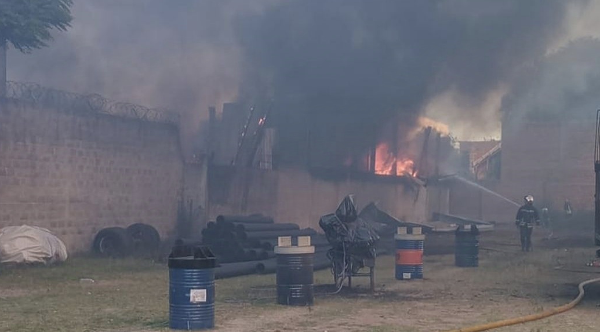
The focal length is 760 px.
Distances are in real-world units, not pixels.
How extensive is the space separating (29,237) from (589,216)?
3327 centimetres

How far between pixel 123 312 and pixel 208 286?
2100 mm

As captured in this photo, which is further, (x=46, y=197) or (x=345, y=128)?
(x=345, y=128)

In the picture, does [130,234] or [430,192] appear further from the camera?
[430,192]

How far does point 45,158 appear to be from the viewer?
18.1m

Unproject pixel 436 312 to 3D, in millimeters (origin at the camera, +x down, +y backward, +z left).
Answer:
(2080, -10720, -1940)

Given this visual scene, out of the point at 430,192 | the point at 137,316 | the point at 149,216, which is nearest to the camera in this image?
the point at 137,316

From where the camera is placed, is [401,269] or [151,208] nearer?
[401,269]

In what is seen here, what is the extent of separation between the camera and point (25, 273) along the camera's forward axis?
15.3m

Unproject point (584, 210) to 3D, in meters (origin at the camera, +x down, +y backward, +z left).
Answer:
(2.56, -43.07, -16.33)

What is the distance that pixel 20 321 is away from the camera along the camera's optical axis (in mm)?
9663

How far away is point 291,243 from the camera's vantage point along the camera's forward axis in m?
12.1

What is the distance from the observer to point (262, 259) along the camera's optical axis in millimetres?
17775

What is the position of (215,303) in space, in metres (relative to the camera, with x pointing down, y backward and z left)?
(2.08, -11.47, 1.28)

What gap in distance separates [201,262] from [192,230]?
45.1 feet

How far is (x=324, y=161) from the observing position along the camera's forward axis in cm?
2968

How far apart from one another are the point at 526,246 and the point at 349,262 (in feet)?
36.6

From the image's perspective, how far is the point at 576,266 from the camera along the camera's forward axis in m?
18.1

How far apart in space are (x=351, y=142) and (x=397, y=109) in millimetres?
2366

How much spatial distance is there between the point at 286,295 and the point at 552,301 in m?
4.26

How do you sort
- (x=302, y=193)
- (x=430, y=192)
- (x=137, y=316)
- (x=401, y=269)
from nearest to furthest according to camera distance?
(x=137, y=316)
(x=401, y=269)
(x=302, y=193)
(x=430, y=192)

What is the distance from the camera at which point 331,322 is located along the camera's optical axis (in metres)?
9.73

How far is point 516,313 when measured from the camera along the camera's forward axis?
415 inches
